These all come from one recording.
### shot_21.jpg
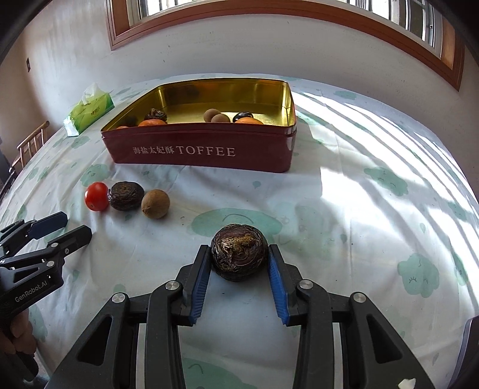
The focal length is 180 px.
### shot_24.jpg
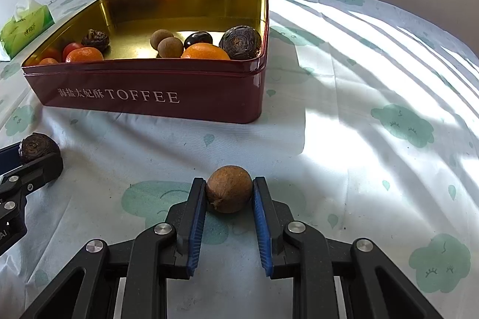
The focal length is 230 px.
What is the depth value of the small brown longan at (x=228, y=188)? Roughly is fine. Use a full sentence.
The picture puts the small brown longan at (x=228, y=188) at a depth of 11 centimetres.
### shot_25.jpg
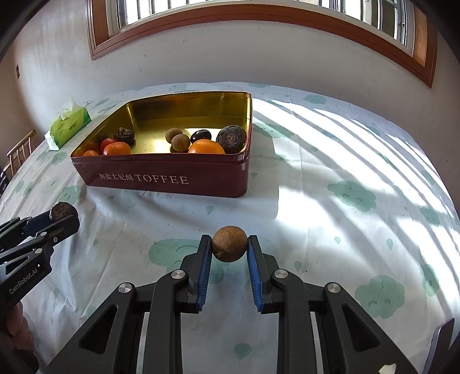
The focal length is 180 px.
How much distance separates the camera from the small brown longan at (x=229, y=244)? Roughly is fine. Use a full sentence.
The distance from the camera to the small brown longan at (x=229, y=244) is 11 centimetres.
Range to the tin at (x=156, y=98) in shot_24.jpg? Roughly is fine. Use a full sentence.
The tin at (x=156, y=98) in shot_24.jpg has a depth from the camera of 15 centimetres.
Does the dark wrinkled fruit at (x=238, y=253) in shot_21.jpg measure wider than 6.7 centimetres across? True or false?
false
